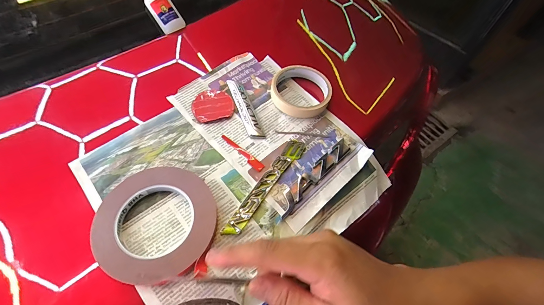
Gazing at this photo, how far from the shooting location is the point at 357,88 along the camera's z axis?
1415 millimetres

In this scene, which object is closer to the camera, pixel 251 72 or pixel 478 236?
pixel 251 72

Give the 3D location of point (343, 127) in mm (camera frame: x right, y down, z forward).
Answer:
(102, -36, 390)

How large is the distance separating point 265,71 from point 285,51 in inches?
63.36

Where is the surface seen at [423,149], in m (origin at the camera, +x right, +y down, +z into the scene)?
(1.007, -0.022, 1.813)

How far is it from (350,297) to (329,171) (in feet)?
0.593

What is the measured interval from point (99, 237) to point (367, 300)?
0.258 meters

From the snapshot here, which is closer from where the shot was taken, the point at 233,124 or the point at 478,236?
the point at 233,124

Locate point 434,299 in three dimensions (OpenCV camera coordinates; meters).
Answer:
(0.126, 0.114, 0.212)

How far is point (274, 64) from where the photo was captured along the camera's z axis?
0.437 metres

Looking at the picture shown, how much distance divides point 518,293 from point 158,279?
1.093 ft

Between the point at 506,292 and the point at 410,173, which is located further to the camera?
the point at 410,173

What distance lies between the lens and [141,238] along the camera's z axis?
29.2cm

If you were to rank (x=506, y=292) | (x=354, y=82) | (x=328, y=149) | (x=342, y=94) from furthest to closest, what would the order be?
(x=342, y=94), (x=354, y=82), (x=328, y=149), (x=506, y=292)

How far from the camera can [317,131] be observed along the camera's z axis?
1.253 feet

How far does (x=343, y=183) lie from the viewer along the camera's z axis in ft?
1.122

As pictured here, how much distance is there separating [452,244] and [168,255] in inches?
63.71

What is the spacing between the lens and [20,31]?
390 millimetres

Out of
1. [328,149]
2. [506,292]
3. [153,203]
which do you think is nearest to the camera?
[506,292]

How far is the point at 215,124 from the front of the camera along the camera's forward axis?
1.234ft

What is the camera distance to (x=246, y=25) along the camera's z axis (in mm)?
1945

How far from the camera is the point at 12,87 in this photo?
376mm

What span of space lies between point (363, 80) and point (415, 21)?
3.601 feet
